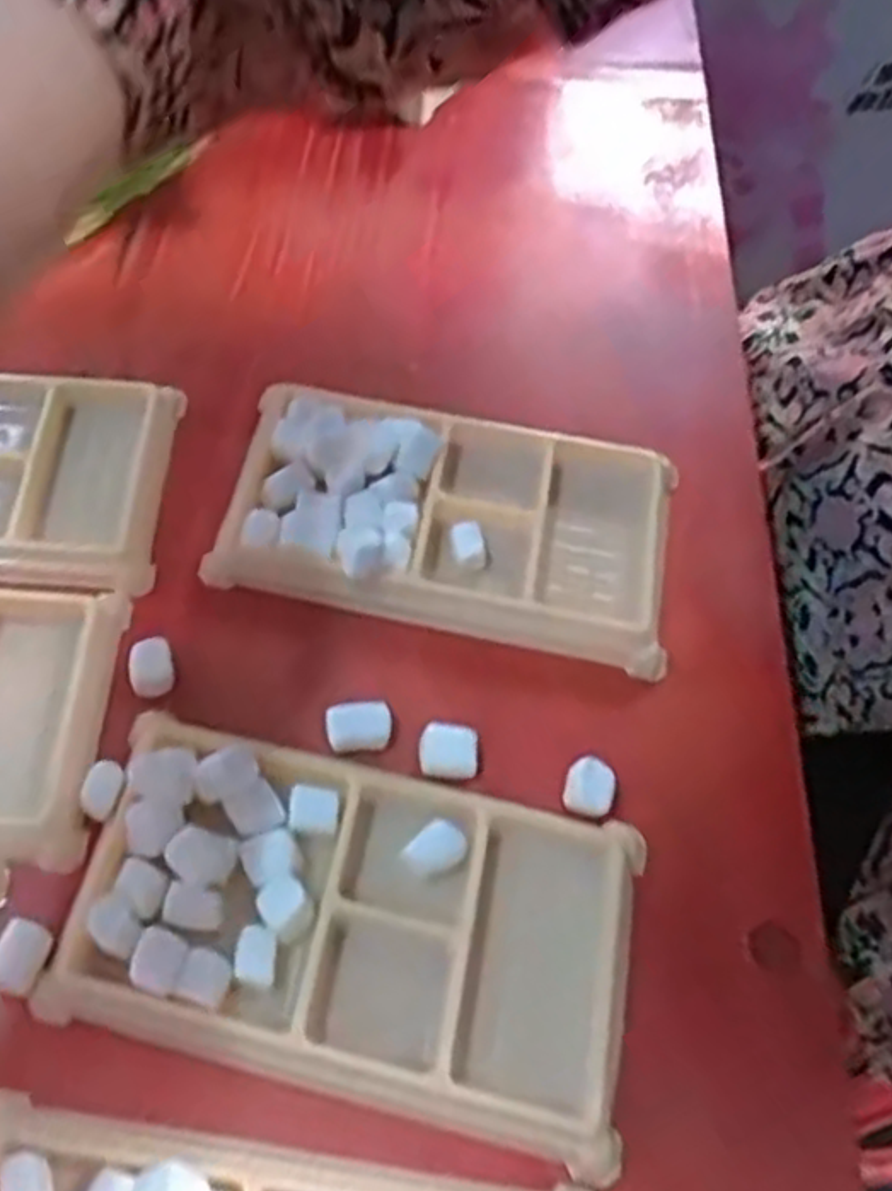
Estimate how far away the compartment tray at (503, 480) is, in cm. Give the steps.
Edge pixels: (238, 477), (664, 569)
Actual size: about 13.5 cm
Size in the image = sqrt((664 - 238)^2 + (569 - 477)^2) = 436 px
Focal length: about 1040 px
Distance from the camera = focal length * actual size / size in the image = 1040 * 13.5 / 436 = 32.2 cm
